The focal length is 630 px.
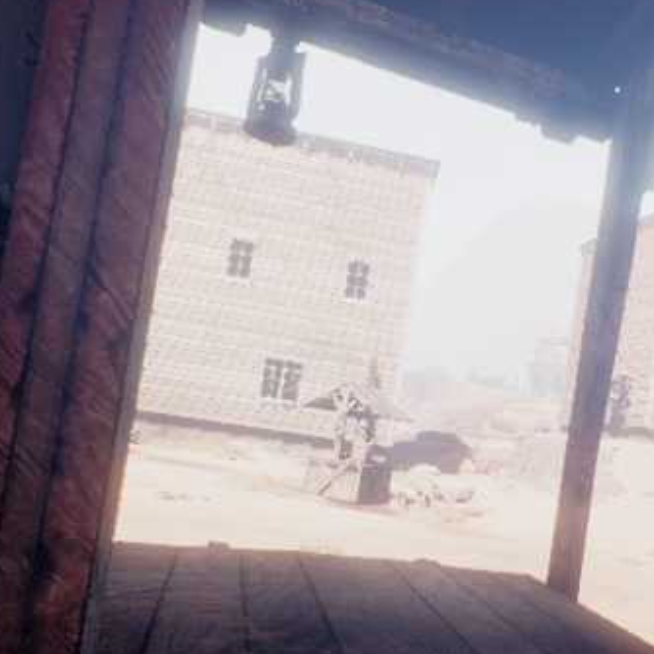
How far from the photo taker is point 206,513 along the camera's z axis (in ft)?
28.3

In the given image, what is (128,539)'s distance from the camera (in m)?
6.77

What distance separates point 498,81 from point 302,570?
8.38ft

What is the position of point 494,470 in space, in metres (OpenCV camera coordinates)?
(6.90, 5.95, 24.44)

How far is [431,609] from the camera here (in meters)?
2.16

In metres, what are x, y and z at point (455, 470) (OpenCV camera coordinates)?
(5.52, 6.20, 25.69)

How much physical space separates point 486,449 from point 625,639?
23.9 m

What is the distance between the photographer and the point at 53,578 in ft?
2.54

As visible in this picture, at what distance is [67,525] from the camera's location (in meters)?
0.79

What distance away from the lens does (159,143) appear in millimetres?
876

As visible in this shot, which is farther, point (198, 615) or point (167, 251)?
point (167, 251)

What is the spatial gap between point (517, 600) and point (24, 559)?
2.24 meters

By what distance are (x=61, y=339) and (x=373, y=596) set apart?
1845 mm

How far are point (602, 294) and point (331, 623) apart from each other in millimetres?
2074

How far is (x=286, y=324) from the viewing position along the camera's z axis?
73.6ft

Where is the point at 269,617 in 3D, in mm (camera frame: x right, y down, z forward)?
(-177, 923, 1935)

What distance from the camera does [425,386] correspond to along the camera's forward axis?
2644 inches

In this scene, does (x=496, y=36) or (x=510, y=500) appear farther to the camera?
(x=510, y=500)

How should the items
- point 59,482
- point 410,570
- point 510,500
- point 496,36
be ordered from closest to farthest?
point 59,482
point 410,570
point 496,36
point 510,500

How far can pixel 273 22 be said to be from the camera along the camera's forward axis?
124 inches

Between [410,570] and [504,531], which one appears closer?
[410,570]

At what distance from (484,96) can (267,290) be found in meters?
19.5

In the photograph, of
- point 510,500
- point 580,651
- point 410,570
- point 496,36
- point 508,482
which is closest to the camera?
point 580,651
